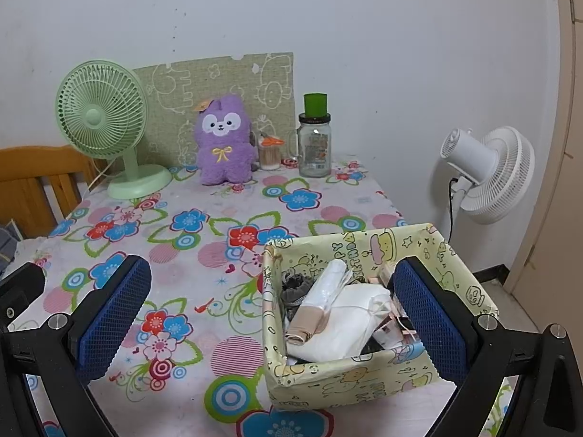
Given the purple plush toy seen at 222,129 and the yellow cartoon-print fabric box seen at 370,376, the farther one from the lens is the purple plush toy.
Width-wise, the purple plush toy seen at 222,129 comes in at 12.7 centimeters.
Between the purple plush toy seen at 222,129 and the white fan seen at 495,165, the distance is 72.3 centimeters.
